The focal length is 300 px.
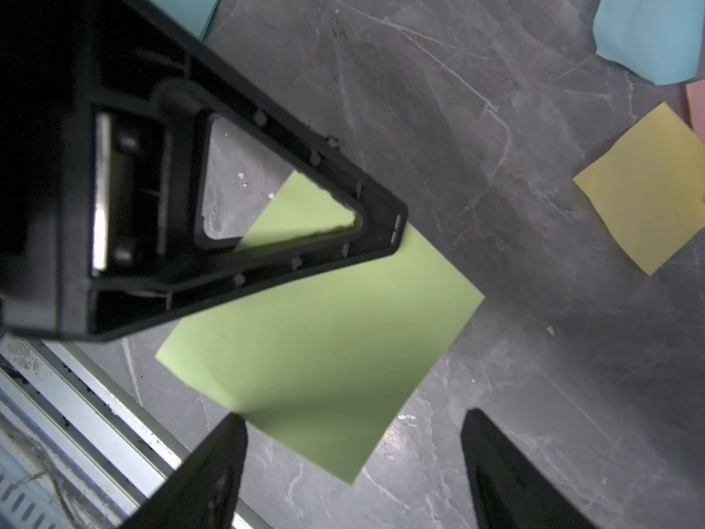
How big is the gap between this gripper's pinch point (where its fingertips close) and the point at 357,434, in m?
0.009

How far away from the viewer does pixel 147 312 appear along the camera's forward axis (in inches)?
2.61

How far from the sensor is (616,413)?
203 millimetres

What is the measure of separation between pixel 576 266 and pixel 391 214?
181mm

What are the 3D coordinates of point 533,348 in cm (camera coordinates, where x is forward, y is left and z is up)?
(20.6, -12.2, -5.3)

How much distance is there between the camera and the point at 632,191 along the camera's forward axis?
0.638 ft

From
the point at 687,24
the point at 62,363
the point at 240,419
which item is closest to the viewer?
the point at 240,419

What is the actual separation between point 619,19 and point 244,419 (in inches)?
11.82

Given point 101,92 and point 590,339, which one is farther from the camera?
point 590,339

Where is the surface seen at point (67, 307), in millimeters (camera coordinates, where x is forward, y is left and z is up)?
(56, 55, -8)

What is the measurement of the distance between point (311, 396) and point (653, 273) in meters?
0.237

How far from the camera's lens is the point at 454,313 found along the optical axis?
104 mm

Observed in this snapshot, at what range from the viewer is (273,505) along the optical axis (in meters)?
0.221

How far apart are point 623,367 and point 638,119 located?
0.153m

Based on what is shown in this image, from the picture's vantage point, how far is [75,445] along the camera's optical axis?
0.760 ft

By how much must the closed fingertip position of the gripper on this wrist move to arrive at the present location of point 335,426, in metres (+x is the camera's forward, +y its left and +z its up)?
(0.004, 0.004, -0.001)

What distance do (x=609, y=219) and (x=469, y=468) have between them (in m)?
0.189

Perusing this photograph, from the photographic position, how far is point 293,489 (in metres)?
0.220

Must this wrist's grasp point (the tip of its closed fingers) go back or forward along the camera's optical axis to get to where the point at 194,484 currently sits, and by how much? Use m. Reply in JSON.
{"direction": "back", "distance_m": 0.030}

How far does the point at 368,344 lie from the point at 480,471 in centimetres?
4.4

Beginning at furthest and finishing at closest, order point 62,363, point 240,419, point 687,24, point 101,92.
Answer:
point 62,363
point 687,24
point 240,419
point 101,92

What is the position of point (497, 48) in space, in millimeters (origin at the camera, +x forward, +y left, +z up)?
(202, -98, 137)

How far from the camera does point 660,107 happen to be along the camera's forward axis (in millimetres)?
195

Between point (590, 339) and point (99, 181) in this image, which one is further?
point (590, 339)

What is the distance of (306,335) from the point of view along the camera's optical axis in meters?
0.091

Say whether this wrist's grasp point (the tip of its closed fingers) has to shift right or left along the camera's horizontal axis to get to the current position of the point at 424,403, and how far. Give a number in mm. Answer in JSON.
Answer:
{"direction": "right", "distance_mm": 53}
